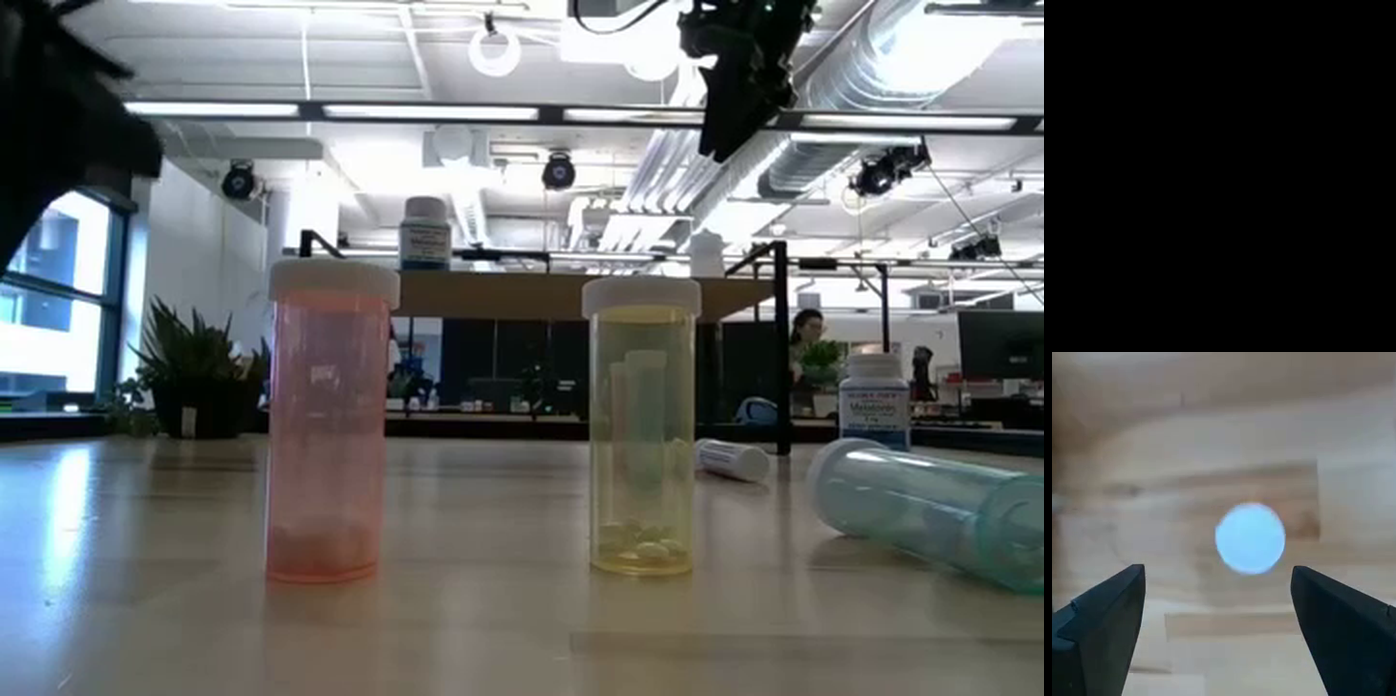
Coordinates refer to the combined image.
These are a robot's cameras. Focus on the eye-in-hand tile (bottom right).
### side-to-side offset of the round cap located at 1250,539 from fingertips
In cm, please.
right: 1

